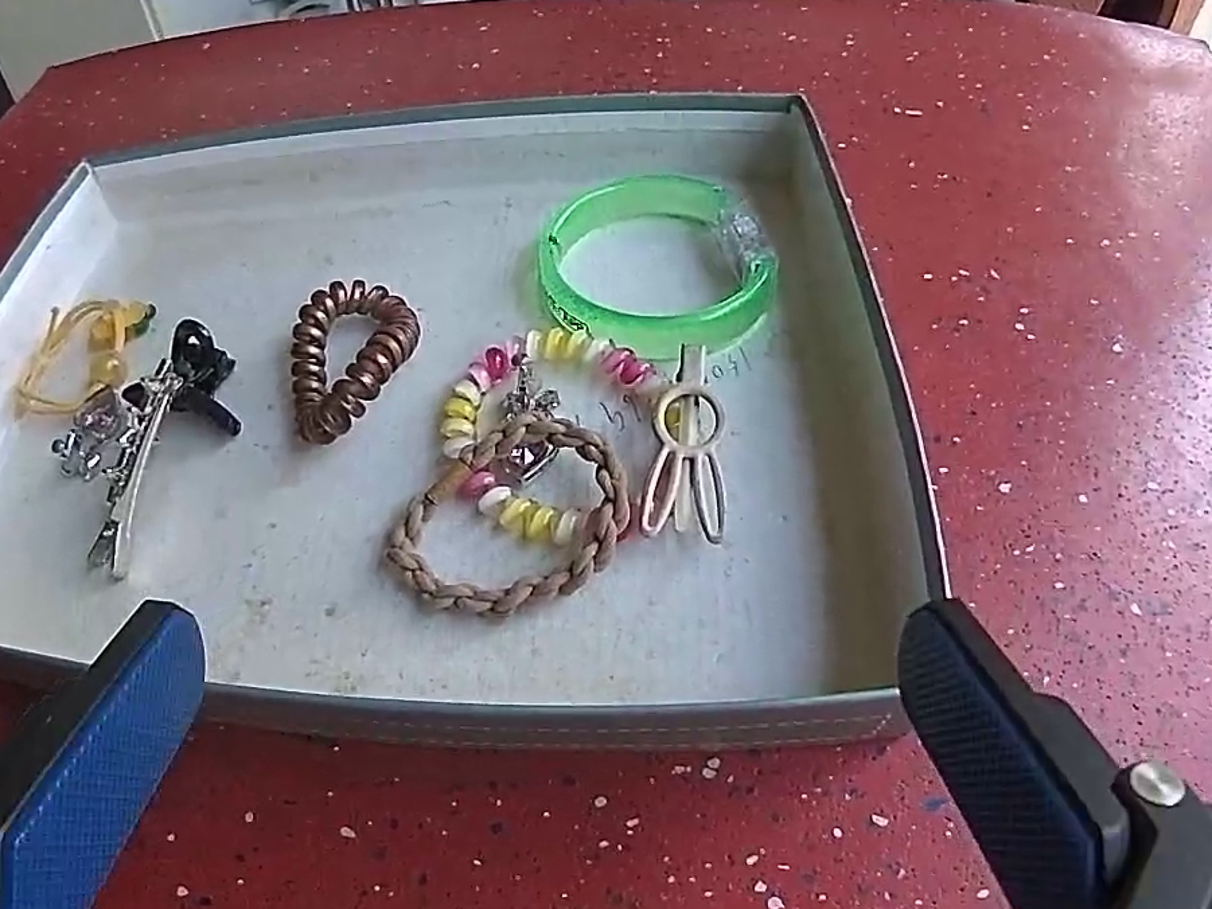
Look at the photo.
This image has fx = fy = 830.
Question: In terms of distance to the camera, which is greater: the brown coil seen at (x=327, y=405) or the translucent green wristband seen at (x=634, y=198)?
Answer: The translucent green wristband

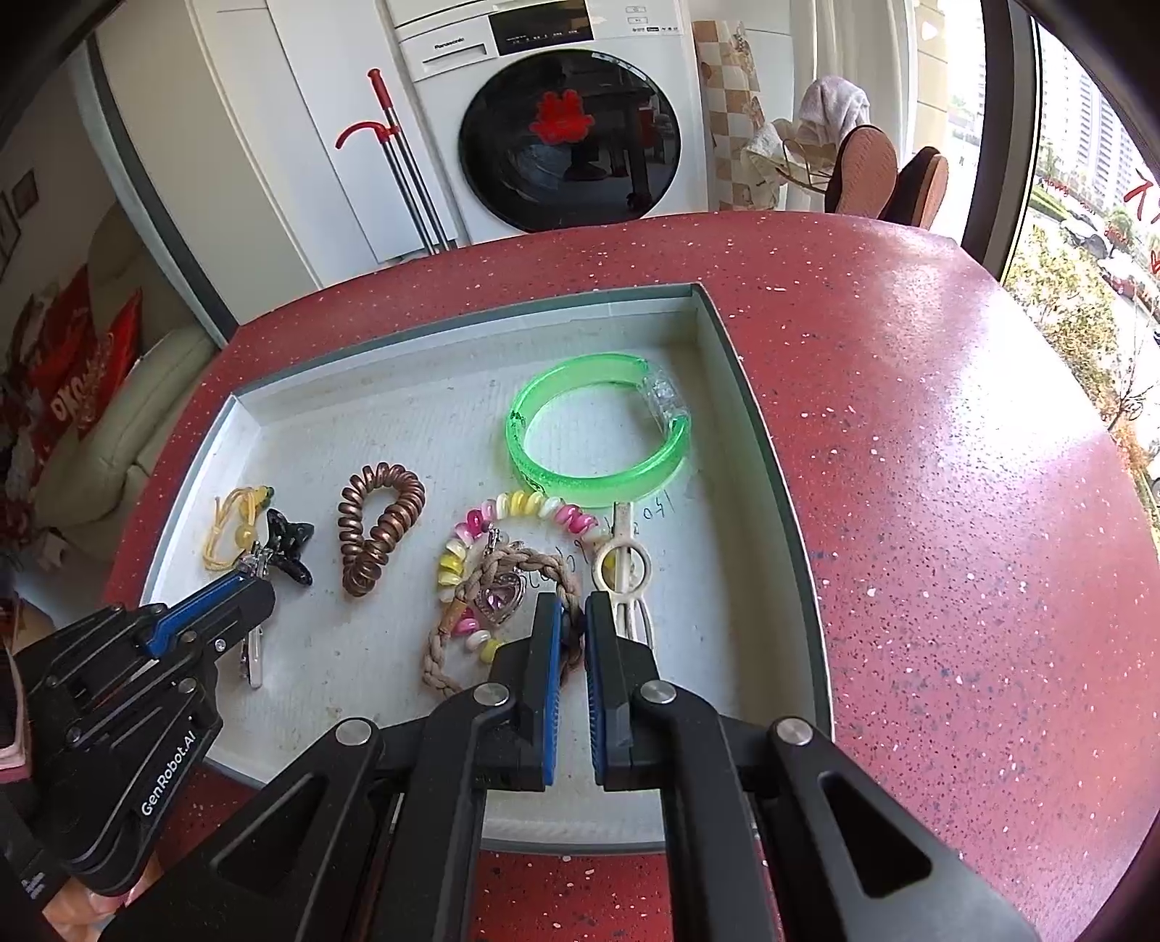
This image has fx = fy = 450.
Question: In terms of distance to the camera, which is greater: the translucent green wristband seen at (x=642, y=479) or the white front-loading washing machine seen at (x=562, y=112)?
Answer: The white front-loading washing machine

